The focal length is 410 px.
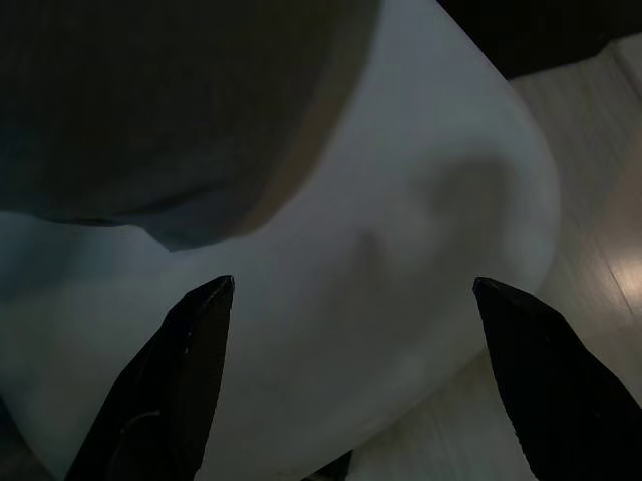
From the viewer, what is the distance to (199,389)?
0.083 m

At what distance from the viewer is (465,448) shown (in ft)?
1.804

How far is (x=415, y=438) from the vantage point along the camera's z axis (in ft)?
1.827

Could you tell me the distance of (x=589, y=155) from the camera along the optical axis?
0.688 meters

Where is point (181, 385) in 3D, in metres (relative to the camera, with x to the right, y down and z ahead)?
(-0.026, 0.028, 0.075)

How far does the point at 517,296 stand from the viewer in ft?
0.327

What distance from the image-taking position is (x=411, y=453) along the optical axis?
21.70 inches

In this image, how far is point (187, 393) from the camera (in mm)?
77

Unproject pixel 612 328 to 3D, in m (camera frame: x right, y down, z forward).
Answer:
(0.430, 0.139, 0.598)

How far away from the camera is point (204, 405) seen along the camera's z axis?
86 mm

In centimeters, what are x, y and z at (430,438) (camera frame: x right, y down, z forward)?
(15.1, 28.1, 55.6)

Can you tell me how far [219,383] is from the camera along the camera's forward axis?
97 mm
